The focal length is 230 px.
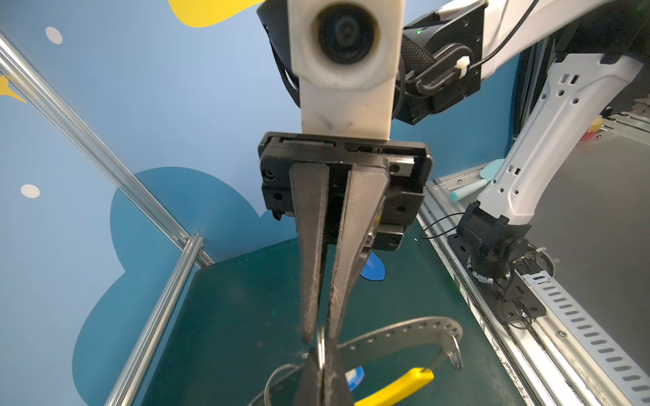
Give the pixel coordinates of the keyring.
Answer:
(405,328)

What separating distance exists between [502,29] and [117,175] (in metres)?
0.76

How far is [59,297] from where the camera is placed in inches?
16.50

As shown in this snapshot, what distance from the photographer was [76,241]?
0.47 metres

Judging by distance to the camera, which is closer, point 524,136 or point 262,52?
point 524,136

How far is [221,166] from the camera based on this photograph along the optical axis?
1.971 ft

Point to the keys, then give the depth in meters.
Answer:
(321,348), 0.088 meters

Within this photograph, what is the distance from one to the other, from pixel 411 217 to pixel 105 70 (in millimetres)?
650

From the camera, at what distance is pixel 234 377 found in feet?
1.55

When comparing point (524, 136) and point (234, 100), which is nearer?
point (524, 136)

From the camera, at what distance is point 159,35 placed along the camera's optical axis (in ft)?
1.42

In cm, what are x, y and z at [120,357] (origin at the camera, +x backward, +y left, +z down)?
(-48.5, 42.8, 26.1)

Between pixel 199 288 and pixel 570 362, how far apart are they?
820mm

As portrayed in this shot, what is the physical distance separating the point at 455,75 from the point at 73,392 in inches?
27.84

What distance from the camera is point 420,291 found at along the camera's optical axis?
0.47 metres

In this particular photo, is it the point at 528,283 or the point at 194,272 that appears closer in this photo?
the point at 528,283

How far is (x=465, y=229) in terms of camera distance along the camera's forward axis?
40.4 cm

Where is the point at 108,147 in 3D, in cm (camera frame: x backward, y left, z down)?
(-54.5, 50.8, -17.8)

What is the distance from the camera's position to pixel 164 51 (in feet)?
1.47
